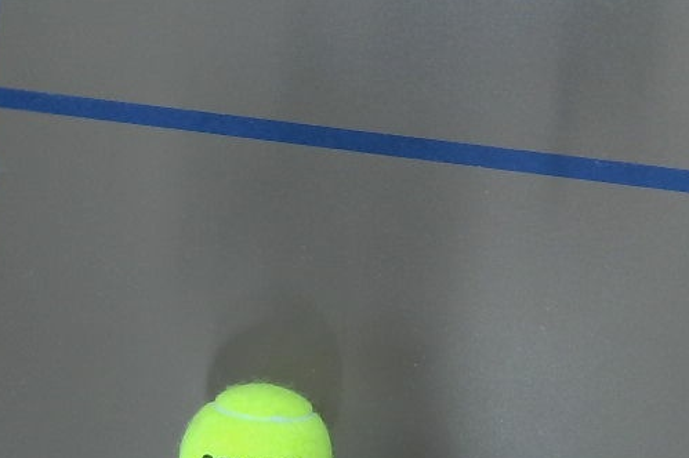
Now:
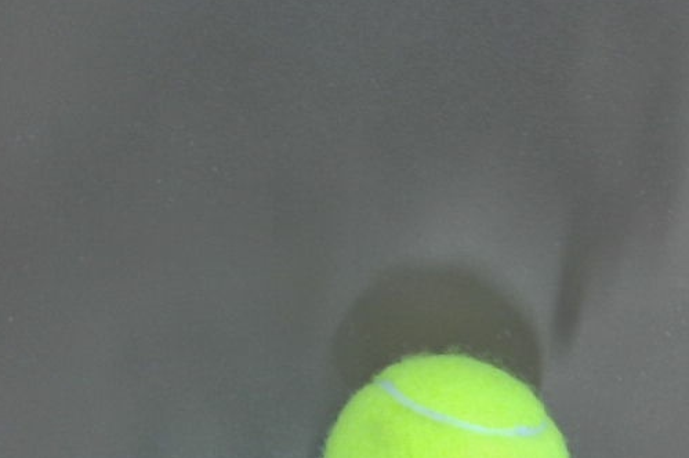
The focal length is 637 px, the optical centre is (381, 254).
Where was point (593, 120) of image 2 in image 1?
[339, 236]
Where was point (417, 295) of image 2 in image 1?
[254, 351]
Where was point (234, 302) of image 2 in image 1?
[148, 363]
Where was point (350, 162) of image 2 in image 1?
[204, 274]
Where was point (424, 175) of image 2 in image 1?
[247, 278]
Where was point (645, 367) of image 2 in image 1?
[405, 389]
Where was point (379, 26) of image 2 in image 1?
[210, 197]
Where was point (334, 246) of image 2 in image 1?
[201, 324]
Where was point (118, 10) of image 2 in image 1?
[75, 204]
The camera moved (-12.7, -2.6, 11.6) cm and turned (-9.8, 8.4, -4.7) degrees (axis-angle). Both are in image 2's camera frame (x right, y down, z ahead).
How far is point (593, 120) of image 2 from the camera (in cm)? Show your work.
Match in image 1: (339, 236)
Lens distortion: small
Corrected for the turn = (339, 236) rotated by (9.8, -8.4, 4.7) degrees = (248, 116)
Shift in x = 248 - 593 = -345 px
Pixels from centre = 248 - 381 = -133 px
Depth = (focal length × move right - pixels from centre × move ahead) / shift = (637 × (-12.7) - (-133) × 11.6) / (-345) = (-8089.9 - (-1542.8)) / (-345) = -6547.1 / (-345) = 19.0 cm
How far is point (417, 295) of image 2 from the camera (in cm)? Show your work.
Match in image 1: (254, 351)
Lens distortion: small
Corrected for the turn = (254, 351) rotated by (9.8, -8.4, 4.7) degrees = (152, 228)
Shift in x = 152 - 417 = -265 px
Pixels from centre = 152 - 381 = -229 px
Depth = (focal length × move right - pixels from centre × move ahead) / shift = (637 × (-12.7) - (-229) × 11.6) / (-265) = (-8089.9 - (-2656.4)) / (-265) = -5433.5 / (-265) = 20.5 cm
